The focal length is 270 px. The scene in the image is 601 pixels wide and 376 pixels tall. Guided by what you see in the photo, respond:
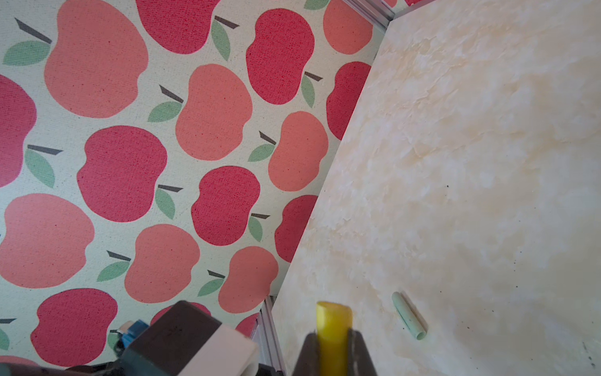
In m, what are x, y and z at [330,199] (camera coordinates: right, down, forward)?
(0.070, 0.023, 0.577)

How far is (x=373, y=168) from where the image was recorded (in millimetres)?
469

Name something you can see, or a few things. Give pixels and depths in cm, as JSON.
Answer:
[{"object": "yellow pen cap", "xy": [332, 339], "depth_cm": 8.7}, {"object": "light green cap", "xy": [410, 315], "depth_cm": 29.3}]

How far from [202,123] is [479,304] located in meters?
0.572

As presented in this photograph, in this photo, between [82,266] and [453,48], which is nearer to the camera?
[453,48]

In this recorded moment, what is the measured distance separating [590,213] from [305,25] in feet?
1.958

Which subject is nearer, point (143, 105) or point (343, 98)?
point (143, 105)

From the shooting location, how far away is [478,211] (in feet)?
0.867

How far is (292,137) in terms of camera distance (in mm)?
657

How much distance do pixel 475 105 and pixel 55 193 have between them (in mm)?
727

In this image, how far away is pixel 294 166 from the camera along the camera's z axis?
0.676 meters

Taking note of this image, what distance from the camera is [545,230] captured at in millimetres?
205

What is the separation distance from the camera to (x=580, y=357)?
164 millimetres

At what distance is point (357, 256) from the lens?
17.04 inches

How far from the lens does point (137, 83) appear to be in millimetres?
554

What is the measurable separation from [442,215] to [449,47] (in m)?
0.250

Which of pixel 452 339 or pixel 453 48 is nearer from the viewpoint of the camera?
pixel 452 339

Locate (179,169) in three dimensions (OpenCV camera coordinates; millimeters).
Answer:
(-253, -37, 608)
